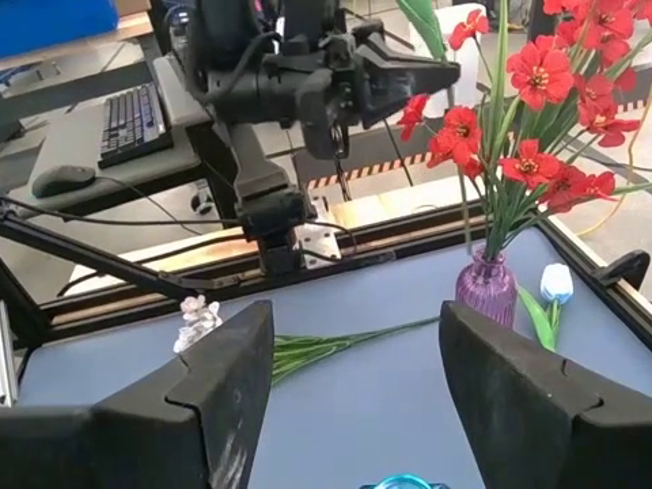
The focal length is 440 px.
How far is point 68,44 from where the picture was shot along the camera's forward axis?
175.2cm

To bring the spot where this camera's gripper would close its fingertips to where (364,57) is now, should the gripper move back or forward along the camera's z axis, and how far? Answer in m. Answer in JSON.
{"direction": "forward", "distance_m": 0.225}

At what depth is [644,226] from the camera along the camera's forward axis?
1.89 meters

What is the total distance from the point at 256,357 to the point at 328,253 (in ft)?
1.82

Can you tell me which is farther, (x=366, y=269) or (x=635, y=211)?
(x=635, y=211)

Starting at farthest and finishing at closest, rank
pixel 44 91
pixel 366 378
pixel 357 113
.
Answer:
pixel 44 91, pixel 366 378, pixel 357 113

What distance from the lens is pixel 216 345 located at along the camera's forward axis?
0.255ft

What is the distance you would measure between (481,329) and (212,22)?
1.148ft

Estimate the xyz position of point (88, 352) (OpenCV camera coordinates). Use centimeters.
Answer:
(-32.1, 14.6, 58.2)

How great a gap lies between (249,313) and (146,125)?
98.5 cm

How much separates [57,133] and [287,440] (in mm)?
1012

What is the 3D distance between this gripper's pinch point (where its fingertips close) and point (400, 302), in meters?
0.47

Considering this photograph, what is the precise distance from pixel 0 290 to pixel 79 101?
227.7 cm

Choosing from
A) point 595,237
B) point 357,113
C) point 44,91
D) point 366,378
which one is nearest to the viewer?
point 357,113

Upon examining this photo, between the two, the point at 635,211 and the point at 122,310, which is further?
the point at 635,211

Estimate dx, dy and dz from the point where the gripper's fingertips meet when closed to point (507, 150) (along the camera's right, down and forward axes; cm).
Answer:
(11.6, -8.4, 19.4)

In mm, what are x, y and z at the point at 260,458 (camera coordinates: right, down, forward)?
(-66, 214, 434)

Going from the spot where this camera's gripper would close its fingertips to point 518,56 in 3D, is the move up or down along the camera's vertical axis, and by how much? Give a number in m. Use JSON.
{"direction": "up", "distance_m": 0.123}

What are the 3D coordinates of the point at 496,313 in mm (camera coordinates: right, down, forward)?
(170, 68, 438)

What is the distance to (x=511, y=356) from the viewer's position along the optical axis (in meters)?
0.07

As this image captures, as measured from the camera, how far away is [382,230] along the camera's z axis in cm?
67.1

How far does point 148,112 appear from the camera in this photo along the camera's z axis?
3.366 feet

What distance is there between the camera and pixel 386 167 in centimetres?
244.0

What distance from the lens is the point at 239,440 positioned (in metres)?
0.08

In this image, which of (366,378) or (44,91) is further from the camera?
(44,91)

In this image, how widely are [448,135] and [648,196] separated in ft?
7.41

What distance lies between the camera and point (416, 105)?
0.34 meters
